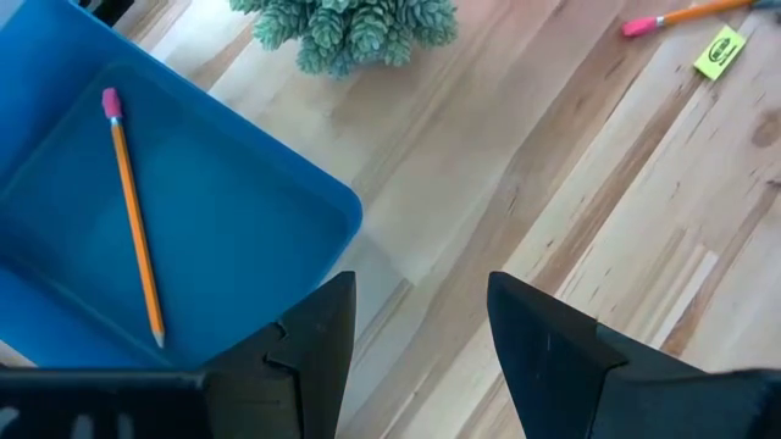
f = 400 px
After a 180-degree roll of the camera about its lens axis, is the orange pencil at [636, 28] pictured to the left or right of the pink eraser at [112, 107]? left
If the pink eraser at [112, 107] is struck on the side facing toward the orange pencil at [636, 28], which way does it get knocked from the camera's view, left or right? left
